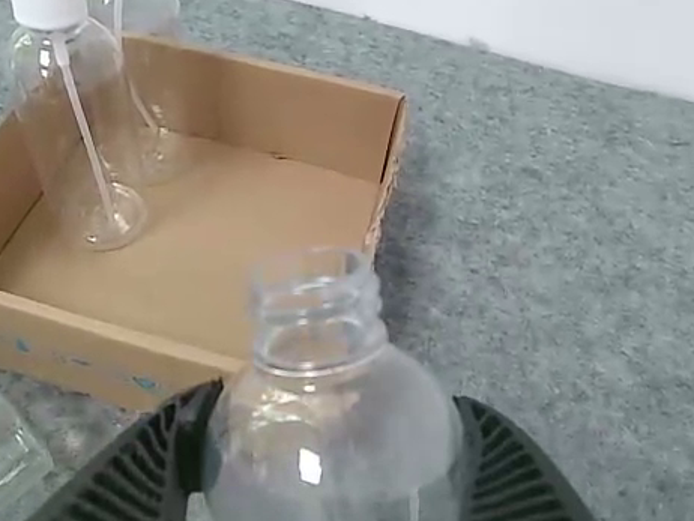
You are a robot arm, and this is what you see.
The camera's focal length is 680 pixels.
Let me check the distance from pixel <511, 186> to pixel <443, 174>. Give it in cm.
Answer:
3.6 cm
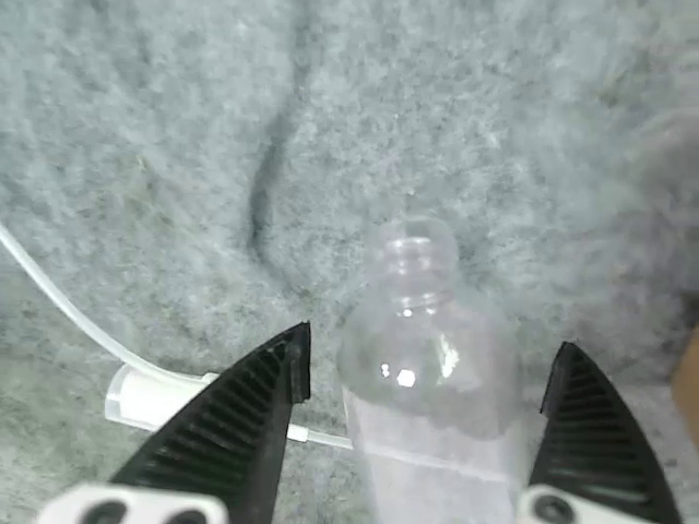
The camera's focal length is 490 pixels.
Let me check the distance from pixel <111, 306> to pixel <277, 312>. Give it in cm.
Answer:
5.6 cm
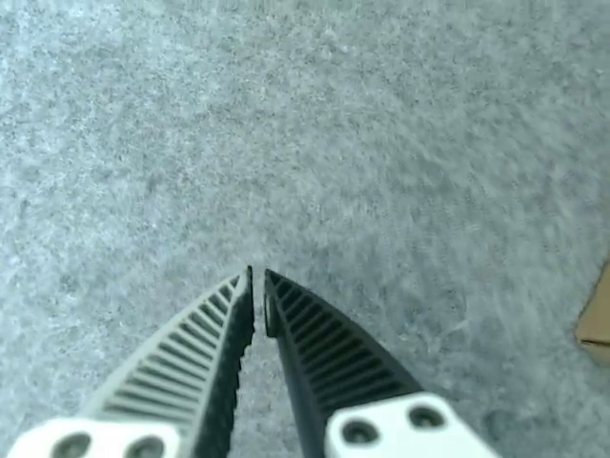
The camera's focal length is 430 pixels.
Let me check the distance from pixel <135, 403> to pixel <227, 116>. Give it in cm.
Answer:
13.6 cm
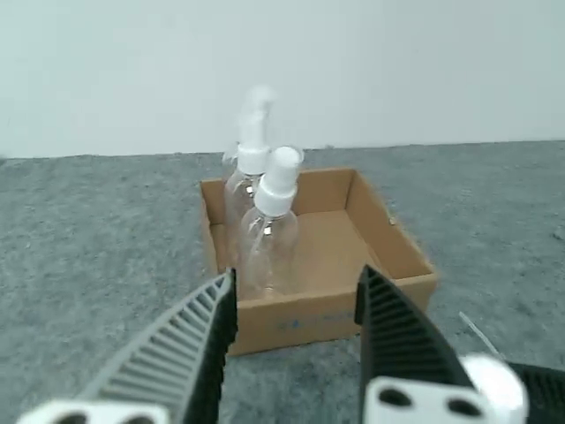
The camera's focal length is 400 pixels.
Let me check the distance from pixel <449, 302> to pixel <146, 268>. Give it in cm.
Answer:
29.6 cm
